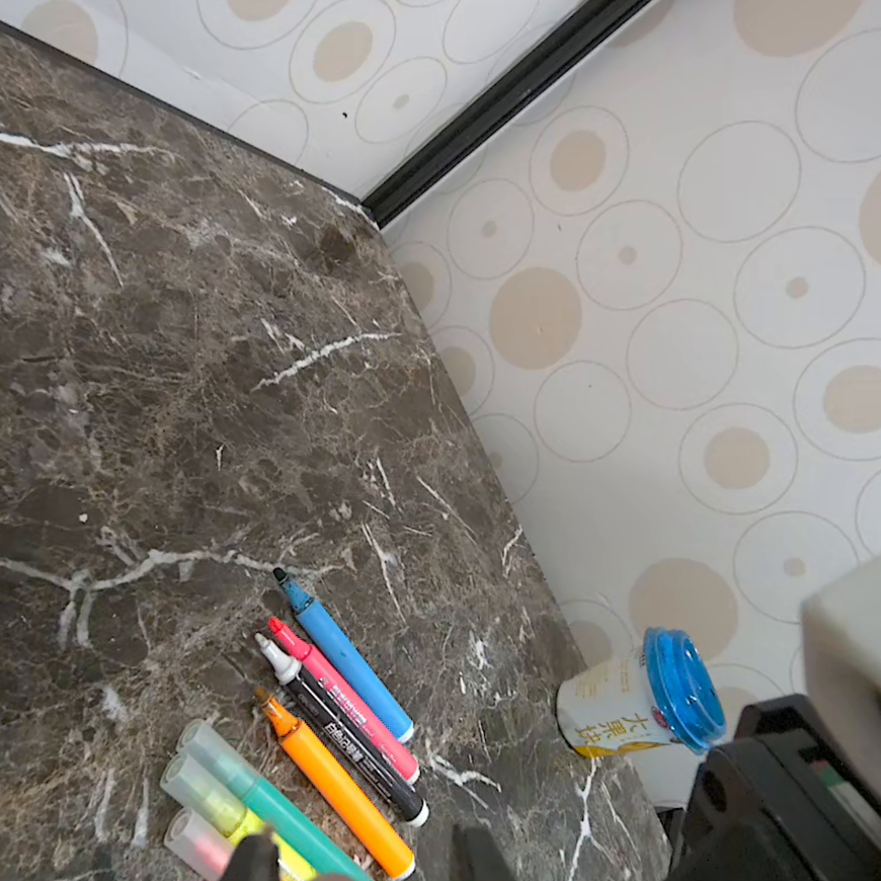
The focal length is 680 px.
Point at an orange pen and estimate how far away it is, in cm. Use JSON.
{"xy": [305, 749], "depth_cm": 32.9}
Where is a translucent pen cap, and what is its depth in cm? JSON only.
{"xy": [204, 745], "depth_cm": 28.2}
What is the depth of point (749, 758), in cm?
14.0
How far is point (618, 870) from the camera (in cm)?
55.5
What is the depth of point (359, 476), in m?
0.502
